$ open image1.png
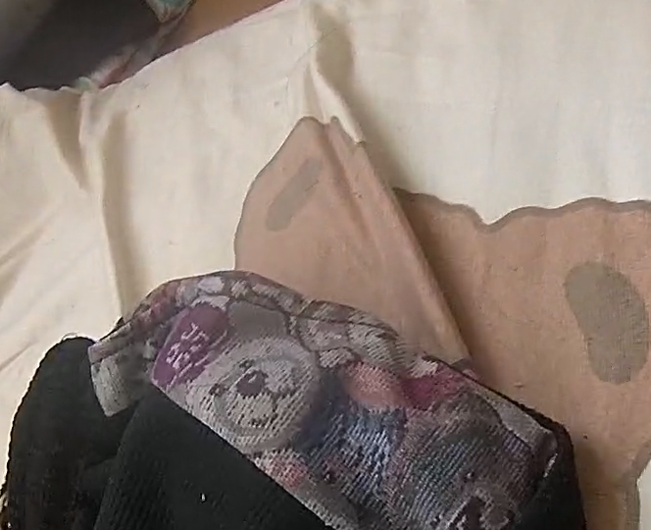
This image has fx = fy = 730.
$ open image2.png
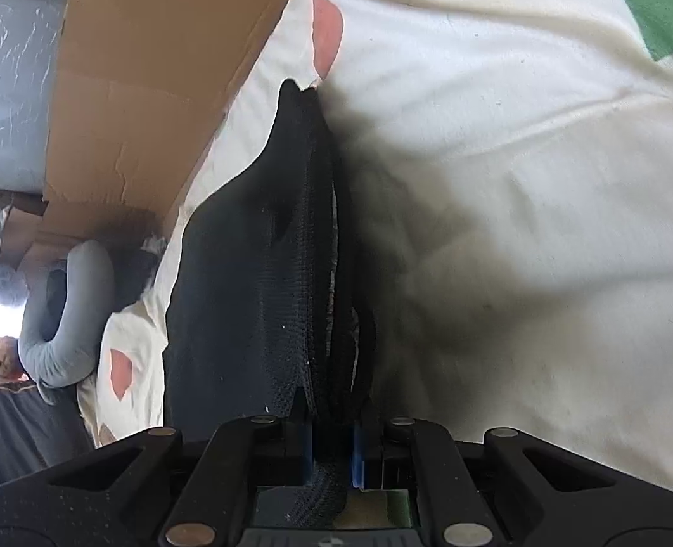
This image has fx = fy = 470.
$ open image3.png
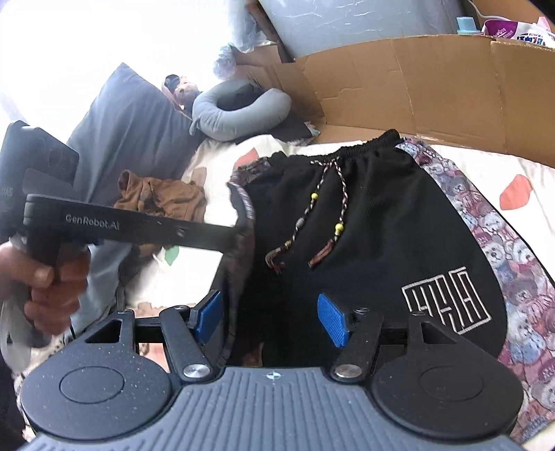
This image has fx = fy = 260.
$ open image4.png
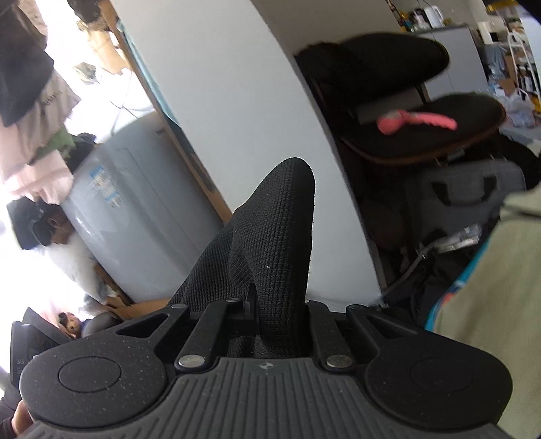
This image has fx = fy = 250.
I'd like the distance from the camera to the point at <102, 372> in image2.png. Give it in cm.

67.8 centimeters from the camera.

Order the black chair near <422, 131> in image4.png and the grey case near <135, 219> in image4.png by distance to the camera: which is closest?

The black chair, by the look of it.

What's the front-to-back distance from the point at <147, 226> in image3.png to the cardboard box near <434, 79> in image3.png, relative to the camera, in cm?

The cardboard box near <434, 79> in image3.png is 19.1 centimeters farther back.

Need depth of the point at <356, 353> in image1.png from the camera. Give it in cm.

15.4 centimeters from the camera.

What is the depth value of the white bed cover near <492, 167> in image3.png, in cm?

29.6 centimeters from the camera.

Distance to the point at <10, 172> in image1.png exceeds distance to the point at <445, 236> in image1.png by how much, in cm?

20.8 centimeters behind.

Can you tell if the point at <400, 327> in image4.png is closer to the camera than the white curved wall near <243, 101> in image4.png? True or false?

True.

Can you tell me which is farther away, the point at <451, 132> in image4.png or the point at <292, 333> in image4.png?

The point at <451, 132> in image4.png is deeper.

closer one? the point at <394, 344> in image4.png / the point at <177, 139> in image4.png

The point at <394, 344> in image4.png sits closer.

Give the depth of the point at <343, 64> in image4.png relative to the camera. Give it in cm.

Depth: 70.6 centimeters.

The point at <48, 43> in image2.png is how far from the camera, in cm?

Somewhere near 44.7 centimeters.

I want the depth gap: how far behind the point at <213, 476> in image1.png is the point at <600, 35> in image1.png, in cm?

Something like 7.8 centimeters.

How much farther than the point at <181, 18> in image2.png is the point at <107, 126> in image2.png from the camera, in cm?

The point at <107, 126> in image2.png sits 14.5 centimeters further back.

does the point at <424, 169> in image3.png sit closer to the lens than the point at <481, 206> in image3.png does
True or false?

False.

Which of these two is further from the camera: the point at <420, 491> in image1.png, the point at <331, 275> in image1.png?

The point at <331, 275> in image1.png is further.

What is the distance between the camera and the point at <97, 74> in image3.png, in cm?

Approximately 56.4 centimeters.

